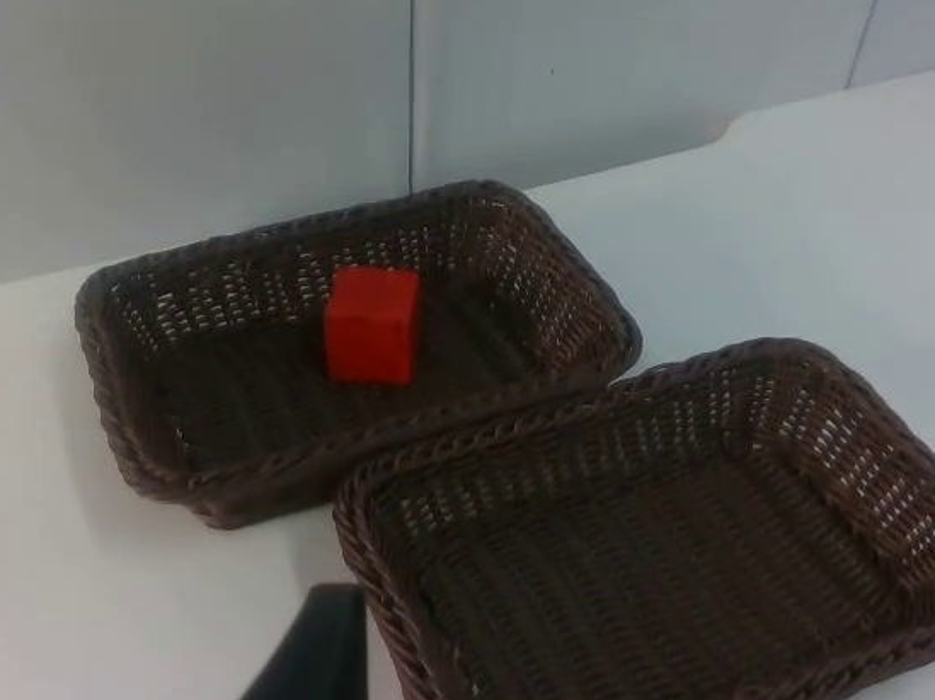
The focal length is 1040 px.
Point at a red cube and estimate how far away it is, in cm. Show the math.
Pixel: (373, 309)
Endpoints: (372, 268), (372, 382)
Span in pixels = 382 - 268 = 114 px
Real span ≈ 6.6 cm
Depth = focal length × real span / span in pixels = 1040 × 6.6 / 114 = 60.2 cm
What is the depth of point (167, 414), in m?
0.598
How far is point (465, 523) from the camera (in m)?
0.543
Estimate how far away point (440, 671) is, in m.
0.439
